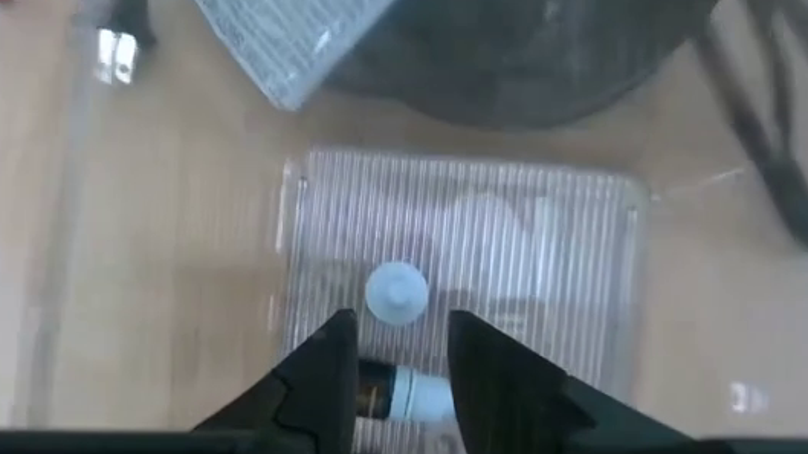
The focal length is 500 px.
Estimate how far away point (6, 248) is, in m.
0.185
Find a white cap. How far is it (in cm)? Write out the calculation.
Position in the image: (397, 292)
Edge pixels: (364, 294), (428, 294)
Size in pixels = 428 - 364 = 64 px
Physical size: about 2.1 cm
Distance = focal length * physical size / size in pixels = 500 * 2.1 / 64 = 16.4 cm
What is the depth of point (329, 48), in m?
0.145
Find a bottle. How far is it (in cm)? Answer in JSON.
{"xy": [405, 398], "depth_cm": 15.2}
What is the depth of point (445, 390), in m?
0.154
